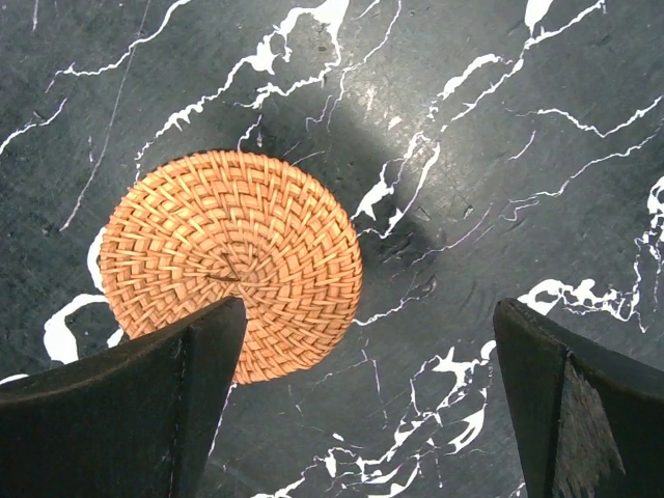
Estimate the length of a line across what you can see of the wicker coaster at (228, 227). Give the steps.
Physical size ≈ 9.7 cm
Opposite edges: (115, 211), (354, 310)
Apparent size = √((354 − 115)² + (310 − 211)²) = 259 px
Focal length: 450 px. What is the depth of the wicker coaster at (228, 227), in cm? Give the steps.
Depth = focal length × physical size / apparent size = 450 × 9.7 / 259 = 16.9 cm
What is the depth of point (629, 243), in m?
0.208
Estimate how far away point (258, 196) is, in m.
0.167
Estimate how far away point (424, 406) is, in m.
0.216
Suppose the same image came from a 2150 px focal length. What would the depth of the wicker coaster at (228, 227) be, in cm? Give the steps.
Depth = focal length × physical size / apparent size = 2150 × 9.7 / 259 = 80.5 cm
